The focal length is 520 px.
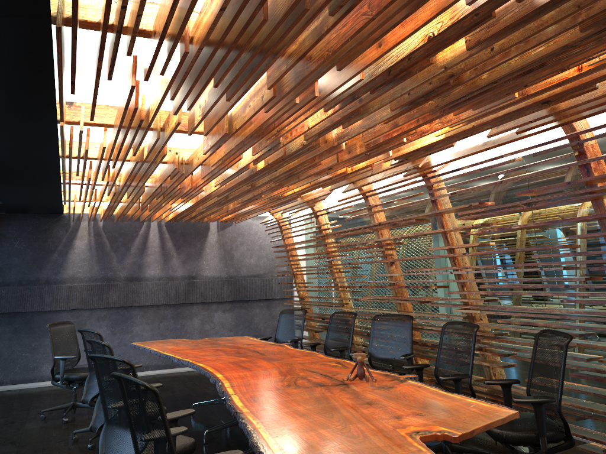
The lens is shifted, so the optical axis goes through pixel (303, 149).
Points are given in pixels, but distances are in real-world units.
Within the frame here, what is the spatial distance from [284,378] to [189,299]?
624 cm

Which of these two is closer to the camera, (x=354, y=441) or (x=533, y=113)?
(x=354, y=441)

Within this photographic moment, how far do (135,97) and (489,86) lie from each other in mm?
2424

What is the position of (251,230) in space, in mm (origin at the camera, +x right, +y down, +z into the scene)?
(-1130, 1803, 11452)

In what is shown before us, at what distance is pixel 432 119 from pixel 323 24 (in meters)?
1.88

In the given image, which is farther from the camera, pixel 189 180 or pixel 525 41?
pixel 189 180

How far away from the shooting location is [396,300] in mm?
6781

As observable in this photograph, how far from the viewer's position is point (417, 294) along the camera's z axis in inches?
311

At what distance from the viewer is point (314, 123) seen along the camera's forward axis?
4.19 meters

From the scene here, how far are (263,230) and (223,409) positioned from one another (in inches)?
190

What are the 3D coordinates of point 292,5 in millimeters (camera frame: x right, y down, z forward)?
(-49, -652, 2343)

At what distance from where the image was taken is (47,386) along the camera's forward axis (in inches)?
363

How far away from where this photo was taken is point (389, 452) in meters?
2.69

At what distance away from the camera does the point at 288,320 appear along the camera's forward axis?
838 cm

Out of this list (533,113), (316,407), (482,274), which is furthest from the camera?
(482,274)

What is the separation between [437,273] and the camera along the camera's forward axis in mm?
5796

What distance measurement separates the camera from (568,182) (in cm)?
411

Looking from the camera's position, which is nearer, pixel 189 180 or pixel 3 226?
pixel 189 180

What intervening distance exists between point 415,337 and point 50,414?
16.8 ft

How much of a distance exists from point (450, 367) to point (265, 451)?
2864 millimetres

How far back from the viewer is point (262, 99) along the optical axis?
3.70 metres

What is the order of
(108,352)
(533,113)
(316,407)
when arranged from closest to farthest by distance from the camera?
(316,407), (533,113), (108,352)

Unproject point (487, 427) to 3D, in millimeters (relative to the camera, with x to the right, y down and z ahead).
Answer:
(1115, 1677, 3129)
